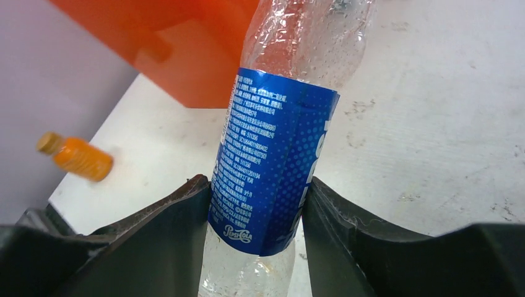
**For the bottle seen at (79, 158), is its width over 94 mm? Yes or no?**
No

**Estimate how far from the lens the bottle seen at (79, 158) is. (in millimeters)**
487 mm

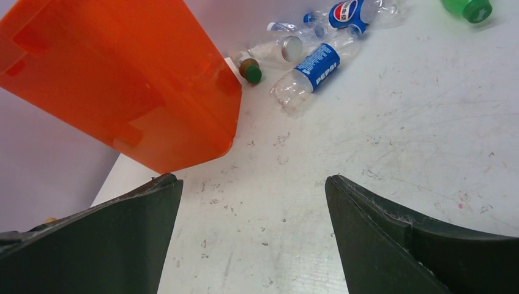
**Estimate how far from the lens the bottle seen at (292, 89) is. (in millimeters)**
495 mm

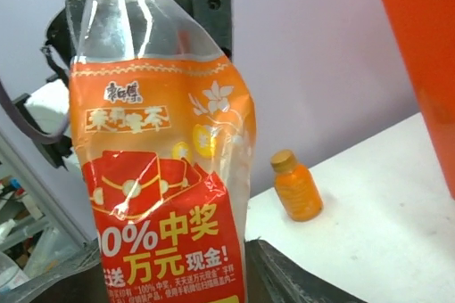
**Estimate how far from the lens the bottle seen at (298, 193) is. (in millimeters)**
638 mm

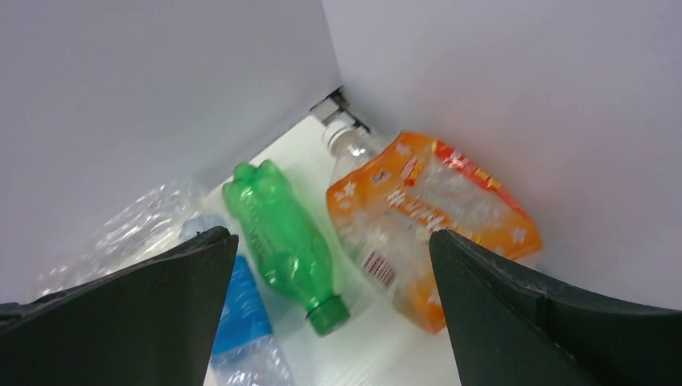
**Estimate how far from the lens the green bottle is. (in millimeters)**
270 mm

